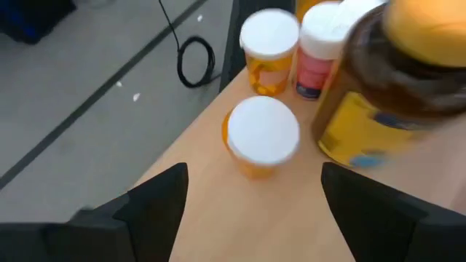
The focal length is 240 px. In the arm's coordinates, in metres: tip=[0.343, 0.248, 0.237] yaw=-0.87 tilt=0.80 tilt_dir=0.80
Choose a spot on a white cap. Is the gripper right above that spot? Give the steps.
White cap: at (256, 142)
Going straight down, the gripper lands at: (259, 205)
Gap right in the picture ≈ 0.001 m
Gap up in the picture ≈ 0.027 m
Picture right, in the arm's axes = (cos(yaw), sin(yaw)) = (cos(-0.87), sin(-0.87)) = (0.645, -0.764)
Picture up, in the arm's axes = (-sin(yaw), cos(yaw)) = (0.764, 0.645)
Move = gap right × picture right + gap up × picture up = 0.001 × (0.645, -0.764) + 0.027 × (0.764, 0.645) = (0.021, 0.017) m
New position = tip + move = (0.343, 0.248) + (0.021, 0.017) = (0.364, 0.265) m
Distance to move = √(0.021² + 0.017²) = 0.027 m
Lined up (within 0.02 m)? 0.027 ≥ 0.02, so no
